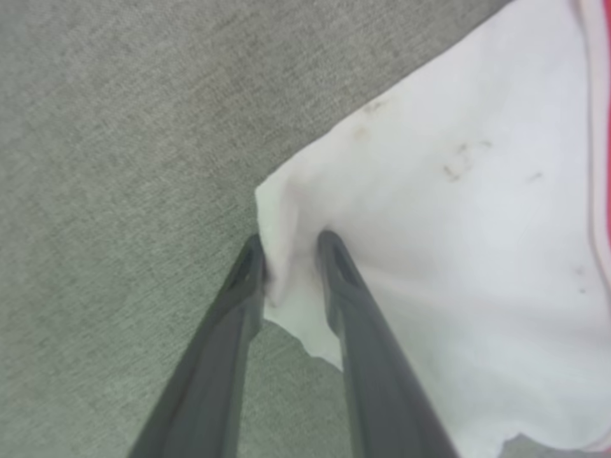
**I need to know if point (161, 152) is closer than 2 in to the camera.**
nope

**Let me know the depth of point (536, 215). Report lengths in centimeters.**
9 cm

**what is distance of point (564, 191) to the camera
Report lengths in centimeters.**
9 cm

